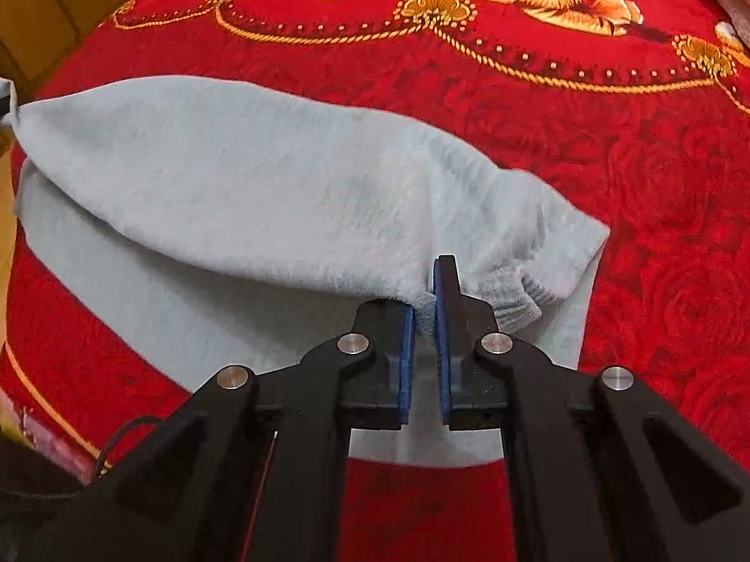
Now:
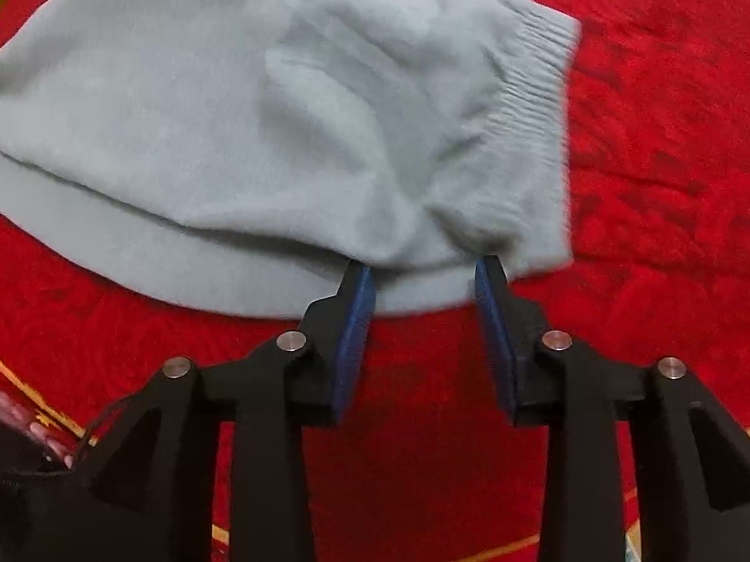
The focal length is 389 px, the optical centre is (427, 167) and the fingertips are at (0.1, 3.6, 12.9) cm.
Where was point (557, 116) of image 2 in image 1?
[576, 323]
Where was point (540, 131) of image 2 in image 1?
[557, 336]
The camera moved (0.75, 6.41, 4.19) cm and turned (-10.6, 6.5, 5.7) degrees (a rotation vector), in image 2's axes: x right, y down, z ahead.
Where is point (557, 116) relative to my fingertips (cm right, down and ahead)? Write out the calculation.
Same point in image 1: (576, 323)
Lens distortion: too large to triangulate
Depth ≈ 15.8 cm
Right of the camera ≈ 5.5 cm
Down from the camera ≈ -2.2 cm
Offset = (right, down, depth) - fingertips = (5.5, -2.2, 15.8) - (0.1, 3.6, 12.9) = (5.4, -5.8, 2.9) cm
Between the fingers? no
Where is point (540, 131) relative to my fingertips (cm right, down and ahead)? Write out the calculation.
Same point in image 1: (557, 336)
Lens distortion: too large to triangulate
Depth ≈ 15.2 cm
Right of the camera ≈ 4.6 cm
Down from the camera ≈ -1.5 cm
Offset = (right, down, depth) - fingertips = (4.6, -1.5, 15.2) - (0.1, 3.6, 12.9) = (4.5, -5.1, 2.3) cm
Between the fingers? no
